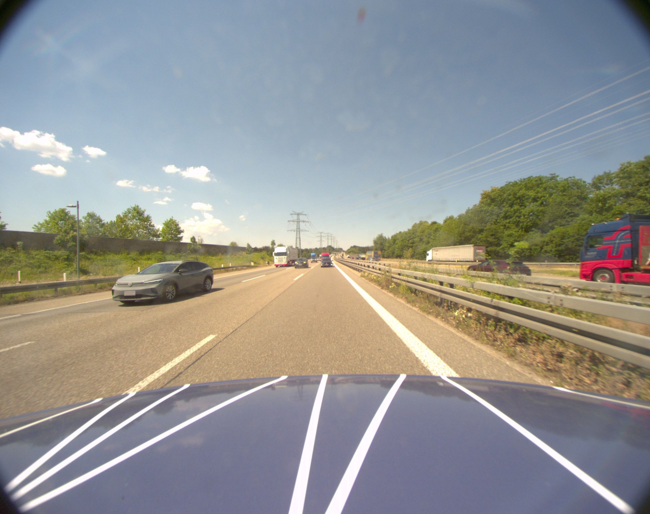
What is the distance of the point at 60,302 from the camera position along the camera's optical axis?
10.6m

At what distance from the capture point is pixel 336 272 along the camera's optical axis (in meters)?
24.0

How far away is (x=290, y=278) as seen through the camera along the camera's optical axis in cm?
1905

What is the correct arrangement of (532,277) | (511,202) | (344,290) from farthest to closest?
(511,202), (532,277), (344,290)

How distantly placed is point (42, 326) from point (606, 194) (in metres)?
57.5

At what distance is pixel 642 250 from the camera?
11.4m

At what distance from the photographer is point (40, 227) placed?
44.9m

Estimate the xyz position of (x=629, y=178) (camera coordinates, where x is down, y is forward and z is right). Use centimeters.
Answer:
(-1117, 3316, 4373)

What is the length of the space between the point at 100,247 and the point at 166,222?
2337 centimetres

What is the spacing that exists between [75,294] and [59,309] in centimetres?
441

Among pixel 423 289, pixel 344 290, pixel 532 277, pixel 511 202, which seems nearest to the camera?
pixel 423 289

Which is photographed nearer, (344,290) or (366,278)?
(344,290)

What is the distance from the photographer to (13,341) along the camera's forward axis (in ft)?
17.4

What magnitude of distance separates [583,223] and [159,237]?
246 feet

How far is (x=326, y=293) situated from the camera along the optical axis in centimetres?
1082

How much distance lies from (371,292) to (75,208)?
2271 cm

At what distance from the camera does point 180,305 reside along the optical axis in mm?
8944

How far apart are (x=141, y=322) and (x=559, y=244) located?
53.8 m

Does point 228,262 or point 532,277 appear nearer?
point 532,277

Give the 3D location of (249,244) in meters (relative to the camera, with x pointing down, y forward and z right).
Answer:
(-3.64, 67.90, -22.18)

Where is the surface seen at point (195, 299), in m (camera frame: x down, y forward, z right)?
(1.88, 10.24, -5.75)

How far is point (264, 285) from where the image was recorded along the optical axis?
47.5 ft

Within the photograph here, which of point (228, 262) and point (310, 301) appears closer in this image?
point (310, 301)
